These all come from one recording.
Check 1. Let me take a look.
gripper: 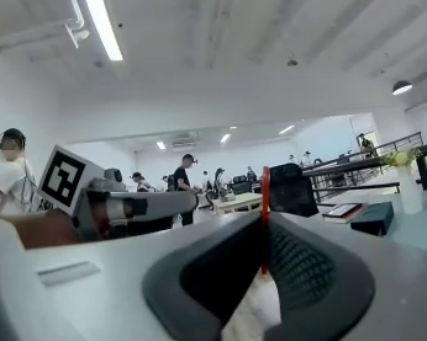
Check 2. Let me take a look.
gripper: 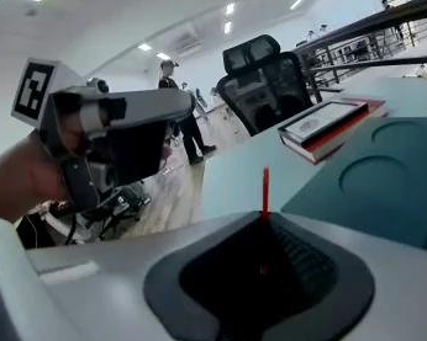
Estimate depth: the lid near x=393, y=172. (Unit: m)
0.15 m
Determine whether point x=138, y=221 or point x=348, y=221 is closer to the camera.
Point x=348, y=221
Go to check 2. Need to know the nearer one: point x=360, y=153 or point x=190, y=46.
Point x=360, y=153
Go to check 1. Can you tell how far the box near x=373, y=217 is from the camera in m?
0.62 m
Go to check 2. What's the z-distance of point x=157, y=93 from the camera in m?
0.16 m
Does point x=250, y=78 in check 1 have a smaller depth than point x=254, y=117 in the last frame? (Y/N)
N
